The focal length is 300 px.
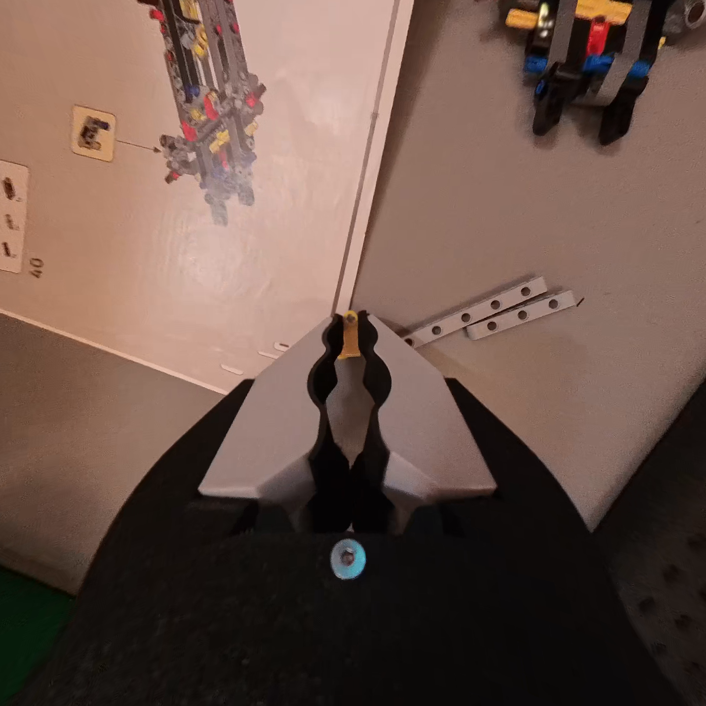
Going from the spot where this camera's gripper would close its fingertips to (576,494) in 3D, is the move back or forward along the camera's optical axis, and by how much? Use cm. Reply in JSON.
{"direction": "forward", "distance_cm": 2.1}

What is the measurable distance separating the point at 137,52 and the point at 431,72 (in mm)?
138

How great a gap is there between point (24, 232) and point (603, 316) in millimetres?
308

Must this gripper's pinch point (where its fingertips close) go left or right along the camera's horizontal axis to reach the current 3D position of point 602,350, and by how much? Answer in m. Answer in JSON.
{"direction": "right", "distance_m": 0.136}

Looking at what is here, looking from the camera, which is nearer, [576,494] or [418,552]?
[418,552]

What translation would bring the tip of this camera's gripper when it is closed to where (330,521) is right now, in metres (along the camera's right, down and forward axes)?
(-0.014, 0.115, 0.025)

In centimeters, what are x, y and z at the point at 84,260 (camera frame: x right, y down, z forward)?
(-14.2, -4.9, 15.6)

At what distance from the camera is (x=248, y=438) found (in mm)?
76

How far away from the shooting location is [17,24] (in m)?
0.137

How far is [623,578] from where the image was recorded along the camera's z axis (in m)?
0.159

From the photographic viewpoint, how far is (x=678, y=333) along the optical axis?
15.9 centimetres

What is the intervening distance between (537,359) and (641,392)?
62mm

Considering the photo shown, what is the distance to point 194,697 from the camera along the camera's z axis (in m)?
0.037

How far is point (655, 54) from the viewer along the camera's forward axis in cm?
13.0

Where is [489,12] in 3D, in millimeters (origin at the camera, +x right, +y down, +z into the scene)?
(63, -157, 137)

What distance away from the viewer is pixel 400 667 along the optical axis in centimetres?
3.9

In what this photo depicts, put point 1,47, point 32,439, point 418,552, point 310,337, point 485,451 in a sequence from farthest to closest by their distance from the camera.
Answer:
point 32,439
point 1,47
point 310,337
point 485,451
point 418,552

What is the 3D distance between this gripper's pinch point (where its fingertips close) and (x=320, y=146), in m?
0.086

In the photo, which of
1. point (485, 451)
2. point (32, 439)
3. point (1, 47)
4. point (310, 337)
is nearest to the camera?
point (485, 451)

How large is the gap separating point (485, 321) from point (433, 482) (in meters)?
0.109

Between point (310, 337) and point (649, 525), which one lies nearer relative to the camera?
point (310, 337)

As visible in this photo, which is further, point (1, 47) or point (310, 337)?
point (1, 47)

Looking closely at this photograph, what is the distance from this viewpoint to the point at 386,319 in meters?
0.161

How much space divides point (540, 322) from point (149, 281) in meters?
0.210

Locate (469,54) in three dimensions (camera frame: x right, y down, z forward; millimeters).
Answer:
(55, -141, 140)

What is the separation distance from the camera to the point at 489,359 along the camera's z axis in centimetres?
16.3

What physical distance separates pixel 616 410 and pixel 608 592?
15.7 centimetres
